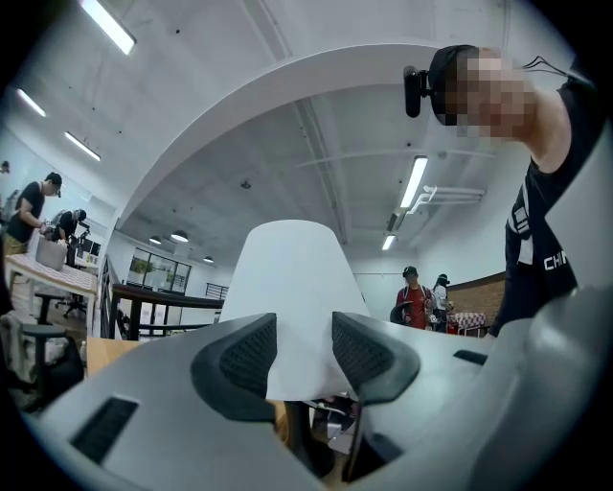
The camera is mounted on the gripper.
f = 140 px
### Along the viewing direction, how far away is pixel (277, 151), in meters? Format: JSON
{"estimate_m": 2.644}

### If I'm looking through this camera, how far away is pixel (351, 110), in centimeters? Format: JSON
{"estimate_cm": 166.3}

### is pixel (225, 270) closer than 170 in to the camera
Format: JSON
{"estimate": false}

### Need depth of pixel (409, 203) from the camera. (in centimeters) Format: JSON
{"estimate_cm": 252.1}

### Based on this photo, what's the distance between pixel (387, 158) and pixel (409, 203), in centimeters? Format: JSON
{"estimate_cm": 99.7}

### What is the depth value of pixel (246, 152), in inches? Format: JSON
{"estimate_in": 104.2}

